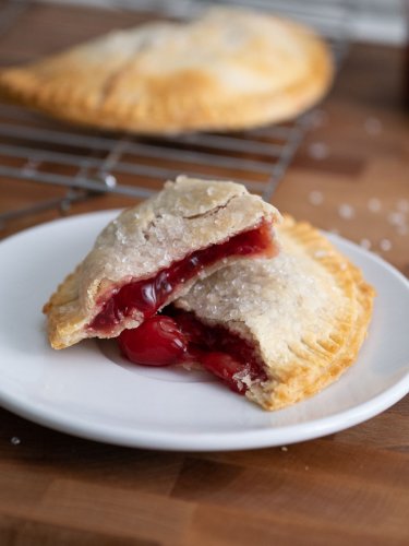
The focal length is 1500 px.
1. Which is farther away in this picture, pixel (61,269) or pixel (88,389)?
Probably pixel (61,269).
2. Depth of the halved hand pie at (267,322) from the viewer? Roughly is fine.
That's 525 millimeters.
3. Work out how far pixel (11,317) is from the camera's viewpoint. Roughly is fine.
It's roughly 556 millimeters from the lens.
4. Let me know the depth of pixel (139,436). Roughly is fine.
It's about 483 millimeters away.
